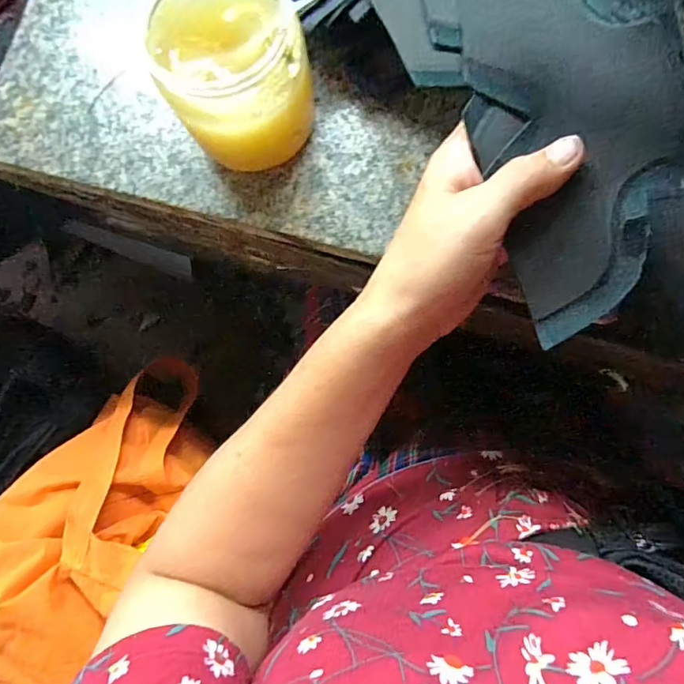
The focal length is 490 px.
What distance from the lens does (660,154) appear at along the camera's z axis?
0.214 metres

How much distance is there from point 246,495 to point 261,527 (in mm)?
22

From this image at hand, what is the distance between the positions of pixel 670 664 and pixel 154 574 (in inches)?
10.09

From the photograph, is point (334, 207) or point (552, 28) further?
point (334, 207)

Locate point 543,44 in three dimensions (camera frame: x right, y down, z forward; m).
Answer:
(0.091, -0.134, 0.216)

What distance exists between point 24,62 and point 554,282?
0.352m

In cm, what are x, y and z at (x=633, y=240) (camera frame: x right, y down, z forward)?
(13.4, -4.6, 21.7)

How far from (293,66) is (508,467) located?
0.953 feet

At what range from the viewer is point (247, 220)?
0.968ft

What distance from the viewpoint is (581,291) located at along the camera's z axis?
9.01 inches

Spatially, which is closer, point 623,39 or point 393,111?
point 623,39

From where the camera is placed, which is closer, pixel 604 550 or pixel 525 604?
pixel 525 604

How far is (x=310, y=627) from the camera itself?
0.818ft

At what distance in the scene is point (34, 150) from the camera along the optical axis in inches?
12.26

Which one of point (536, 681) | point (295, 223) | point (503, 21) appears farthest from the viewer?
point (295, 223)

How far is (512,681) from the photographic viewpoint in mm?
199

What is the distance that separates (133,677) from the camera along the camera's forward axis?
8.56 inches

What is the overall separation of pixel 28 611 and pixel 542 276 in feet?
1.443

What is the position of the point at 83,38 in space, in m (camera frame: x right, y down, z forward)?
(-0.165, -0.195, 0.322)

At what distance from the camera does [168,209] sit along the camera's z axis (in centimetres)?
30.3

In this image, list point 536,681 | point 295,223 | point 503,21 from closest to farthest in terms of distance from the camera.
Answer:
point 536,681 < point 503,21 < point 295,223

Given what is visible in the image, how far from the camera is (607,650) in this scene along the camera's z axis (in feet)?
0.672

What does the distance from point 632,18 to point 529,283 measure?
12.3 cm
